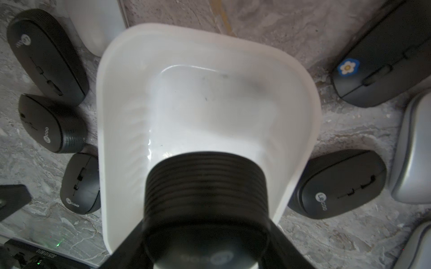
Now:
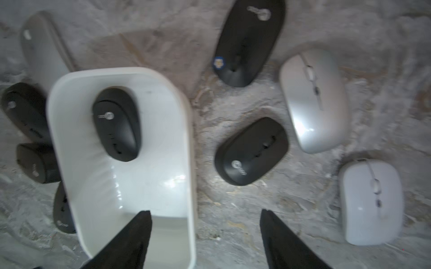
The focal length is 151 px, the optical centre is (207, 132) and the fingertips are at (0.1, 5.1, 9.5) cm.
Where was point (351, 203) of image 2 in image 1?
out of view
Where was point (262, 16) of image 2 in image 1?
out of view
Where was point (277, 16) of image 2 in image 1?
out of view
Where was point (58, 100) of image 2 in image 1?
[117, 58]
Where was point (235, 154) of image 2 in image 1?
[322, 186]
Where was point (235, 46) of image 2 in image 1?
[392, 53]
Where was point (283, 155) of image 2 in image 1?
[372, 198]
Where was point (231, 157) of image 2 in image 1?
[316, 187]
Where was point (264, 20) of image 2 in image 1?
out of view
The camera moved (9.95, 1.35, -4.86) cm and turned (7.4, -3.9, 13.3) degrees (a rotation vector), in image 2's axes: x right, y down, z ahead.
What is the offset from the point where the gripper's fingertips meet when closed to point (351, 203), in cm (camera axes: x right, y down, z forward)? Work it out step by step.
Match in image 1: out of view, so can't triangulate
Depth by eye ≈ 18.1 cm
Right of the camera ≈ 17.5 cm
Down from the camera ≈ 7.9 cm
From the fingertips = (right, down, depth) - fingertips = (17.5, 7.9, 18.1) - (0.1, 5.1, 9.5) = (17.4, 2.8, 8.6) cm
Would the fingertips close on that exact spot? no
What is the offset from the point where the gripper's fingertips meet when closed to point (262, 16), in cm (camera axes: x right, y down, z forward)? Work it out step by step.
Match in image 1: out of view, so can't triangulate
Depth by eye ≈ 14.7 cm
Right of the camera ≈ 5.4 cm
Down from the camera ≈ -10.6 cm
From the fingertips = (right, down, depth) - fingertips = (5.4, -10.6, 14.7) - (0.1, 5.1, 9.5) = (5.3, -15.7, 5.2) cm
Would the fingertips close on that exact spot? no
